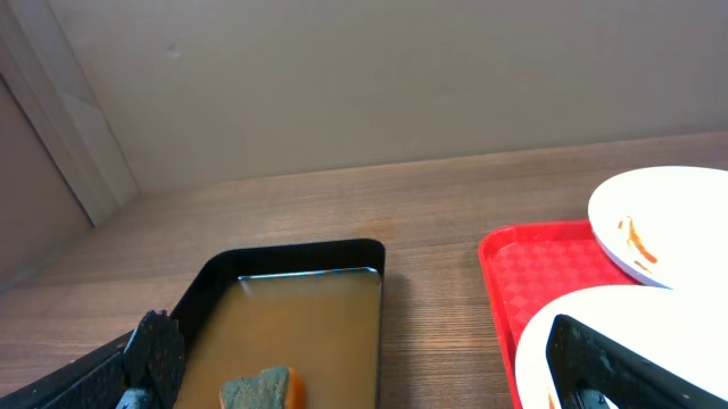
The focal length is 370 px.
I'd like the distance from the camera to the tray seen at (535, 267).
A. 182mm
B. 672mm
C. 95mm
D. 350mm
D
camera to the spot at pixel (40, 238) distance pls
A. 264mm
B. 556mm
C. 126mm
B
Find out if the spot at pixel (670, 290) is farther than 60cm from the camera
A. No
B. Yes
A
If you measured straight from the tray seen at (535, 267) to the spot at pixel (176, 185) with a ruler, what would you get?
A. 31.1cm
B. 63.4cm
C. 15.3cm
B
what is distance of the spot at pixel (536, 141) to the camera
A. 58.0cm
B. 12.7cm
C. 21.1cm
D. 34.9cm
A
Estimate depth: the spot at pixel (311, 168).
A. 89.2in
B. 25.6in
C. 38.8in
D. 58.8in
B
